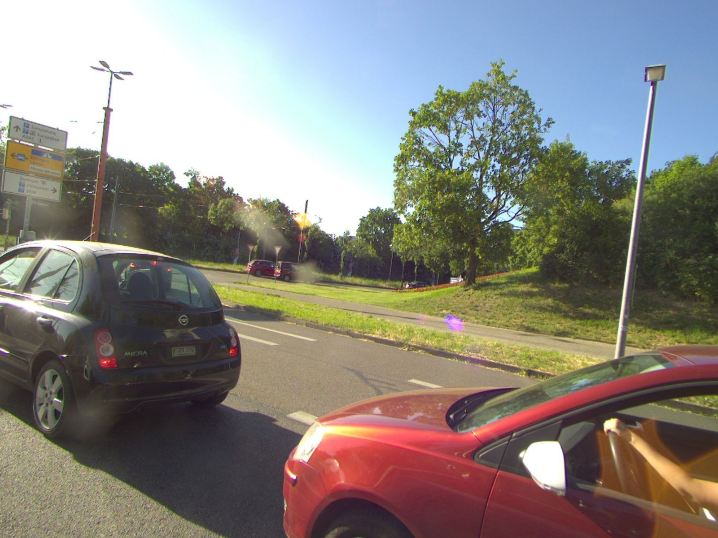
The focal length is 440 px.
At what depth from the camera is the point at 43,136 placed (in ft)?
66.9

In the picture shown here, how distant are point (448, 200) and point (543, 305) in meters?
6.05

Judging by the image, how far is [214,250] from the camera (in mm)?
74362

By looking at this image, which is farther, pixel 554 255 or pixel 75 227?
pixel 75 227

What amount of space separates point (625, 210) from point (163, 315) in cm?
2253

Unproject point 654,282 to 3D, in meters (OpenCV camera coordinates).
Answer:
(12.44, 0.54, 18.64)

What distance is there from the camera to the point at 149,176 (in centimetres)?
7224

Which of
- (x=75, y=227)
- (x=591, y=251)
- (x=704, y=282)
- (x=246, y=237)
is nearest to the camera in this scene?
(x=704, y=282)

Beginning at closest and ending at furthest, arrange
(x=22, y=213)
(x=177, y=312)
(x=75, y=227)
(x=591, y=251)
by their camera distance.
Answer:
(x=177, y=312)
(x=591, y=251)
(x=22, y=213)
(x=75, y=227)

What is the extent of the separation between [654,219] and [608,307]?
4920 millimetres

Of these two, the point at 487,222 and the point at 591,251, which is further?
the point at 487,222

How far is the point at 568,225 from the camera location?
2278 cm

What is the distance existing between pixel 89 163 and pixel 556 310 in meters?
65.5

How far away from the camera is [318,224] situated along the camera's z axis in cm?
6398

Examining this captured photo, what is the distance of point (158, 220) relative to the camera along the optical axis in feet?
225

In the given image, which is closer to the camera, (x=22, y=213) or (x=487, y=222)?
(x=487, y=222)

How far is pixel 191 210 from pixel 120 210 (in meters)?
12.6

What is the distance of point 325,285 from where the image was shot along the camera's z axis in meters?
41.6

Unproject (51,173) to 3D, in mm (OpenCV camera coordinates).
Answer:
(-14288, -4287, 20743)

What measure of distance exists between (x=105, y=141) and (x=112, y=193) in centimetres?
3743

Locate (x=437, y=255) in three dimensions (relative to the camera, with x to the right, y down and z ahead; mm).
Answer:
(7347, -1221, 41641)

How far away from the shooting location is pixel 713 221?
19.2 metres

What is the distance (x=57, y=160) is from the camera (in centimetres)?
2086
